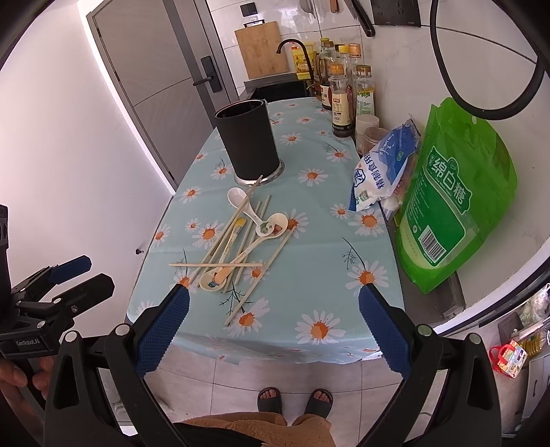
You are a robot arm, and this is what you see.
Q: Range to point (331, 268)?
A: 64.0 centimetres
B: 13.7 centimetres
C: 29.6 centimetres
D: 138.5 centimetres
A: C
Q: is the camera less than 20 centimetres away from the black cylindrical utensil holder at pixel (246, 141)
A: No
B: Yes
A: A
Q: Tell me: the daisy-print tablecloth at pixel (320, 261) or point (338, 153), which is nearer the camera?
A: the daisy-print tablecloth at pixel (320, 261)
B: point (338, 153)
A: A
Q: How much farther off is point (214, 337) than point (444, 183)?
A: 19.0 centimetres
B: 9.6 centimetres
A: B
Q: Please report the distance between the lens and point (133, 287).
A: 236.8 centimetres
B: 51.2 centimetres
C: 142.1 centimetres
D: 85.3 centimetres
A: C
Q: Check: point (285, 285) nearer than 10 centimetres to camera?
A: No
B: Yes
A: A
